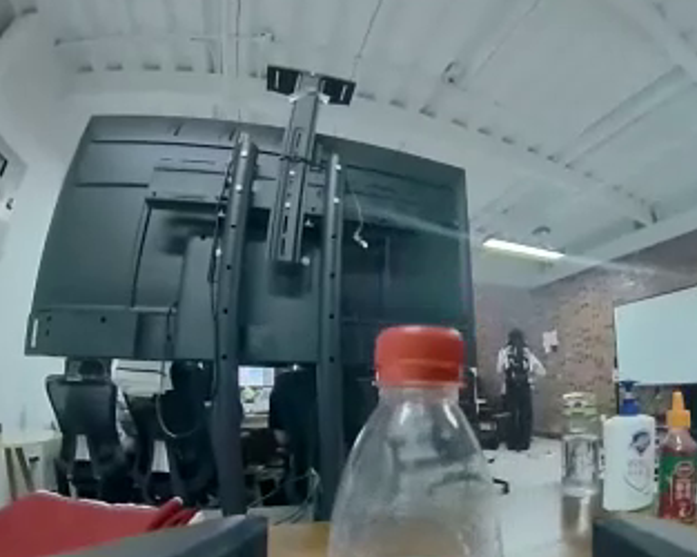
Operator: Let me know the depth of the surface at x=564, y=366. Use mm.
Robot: 4255 mm
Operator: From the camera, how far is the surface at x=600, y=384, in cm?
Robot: 354.2 cm
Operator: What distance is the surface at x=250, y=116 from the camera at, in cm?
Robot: 275.4 cm
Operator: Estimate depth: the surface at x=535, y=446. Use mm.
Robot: 3672 mm
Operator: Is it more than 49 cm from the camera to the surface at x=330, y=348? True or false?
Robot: true
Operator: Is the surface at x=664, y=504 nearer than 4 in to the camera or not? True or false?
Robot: false
